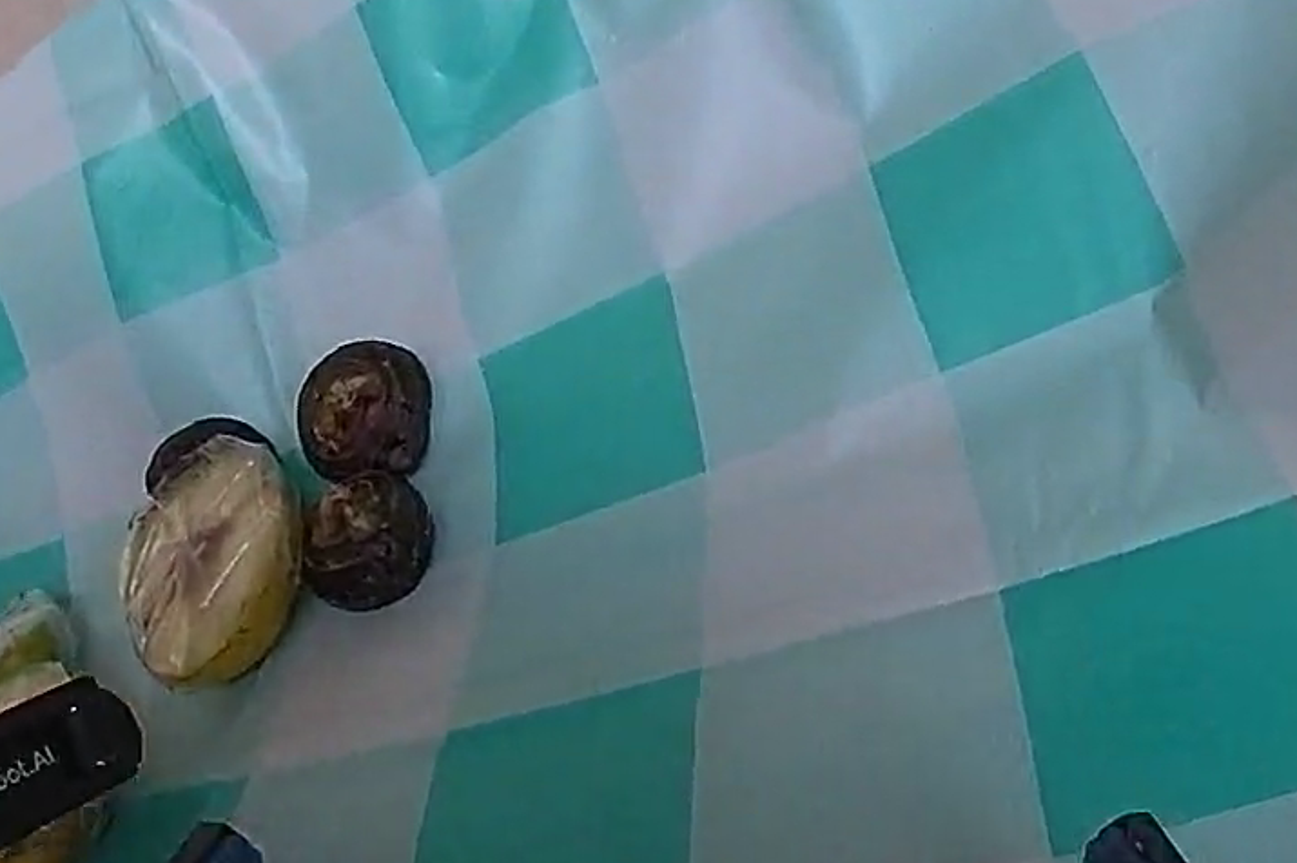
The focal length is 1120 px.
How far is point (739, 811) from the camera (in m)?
0.181
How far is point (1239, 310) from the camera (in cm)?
18.8
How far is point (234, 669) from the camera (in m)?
0.268
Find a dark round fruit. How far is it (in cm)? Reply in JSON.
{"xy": [374, 533], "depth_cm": 26.4}
